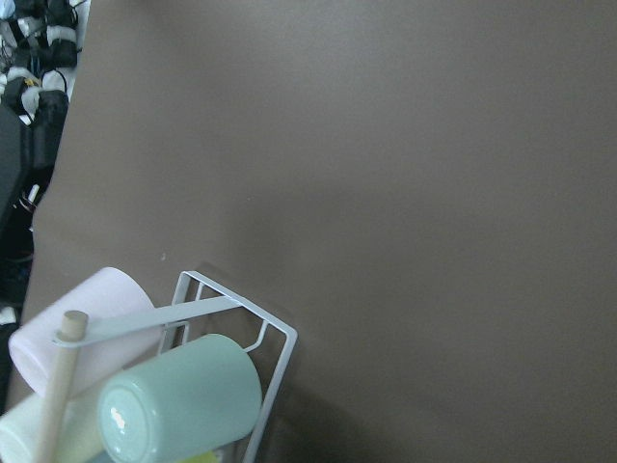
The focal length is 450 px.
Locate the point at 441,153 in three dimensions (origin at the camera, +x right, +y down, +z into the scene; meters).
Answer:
(0.098, -0.060, 0.333)

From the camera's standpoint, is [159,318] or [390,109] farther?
[390,109]

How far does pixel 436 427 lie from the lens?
0.332 metres

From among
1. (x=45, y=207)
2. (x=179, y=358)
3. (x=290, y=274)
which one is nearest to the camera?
(x=179, y=358)

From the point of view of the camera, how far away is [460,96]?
0.327 metres

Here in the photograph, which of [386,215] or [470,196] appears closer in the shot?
[470,196]

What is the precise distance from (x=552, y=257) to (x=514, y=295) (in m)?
0.036

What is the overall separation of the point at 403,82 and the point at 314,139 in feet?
0.281

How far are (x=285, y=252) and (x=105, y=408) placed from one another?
18.6cm

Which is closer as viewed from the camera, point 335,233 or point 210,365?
point 210,365

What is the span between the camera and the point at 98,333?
28.1 centimetres

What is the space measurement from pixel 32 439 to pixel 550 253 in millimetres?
373

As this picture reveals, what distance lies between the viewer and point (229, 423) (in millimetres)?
289

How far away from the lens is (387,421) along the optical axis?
35.0cm

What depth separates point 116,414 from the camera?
264mm

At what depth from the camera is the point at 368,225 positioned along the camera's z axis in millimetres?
359

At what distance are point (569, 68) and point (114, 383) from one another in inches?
13.77

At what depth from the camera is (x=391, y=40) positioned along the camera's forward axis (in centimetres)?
35.3

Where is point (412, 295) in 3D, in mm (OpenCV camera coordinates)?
(79, 47, 342)

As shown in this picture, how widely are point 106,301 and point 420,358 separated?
0.780ft

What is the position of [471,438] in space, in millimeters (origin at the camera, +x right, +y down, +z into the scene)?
(116, 146, 319)

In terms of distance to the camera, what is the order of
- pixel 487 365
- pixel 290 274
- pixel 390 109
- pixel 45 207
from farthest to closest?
pixel 45 207 > pixel 290 274 > pixel 390 109 > pixel 487 365

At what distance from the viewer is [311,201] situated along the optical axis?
38.6 centimetres
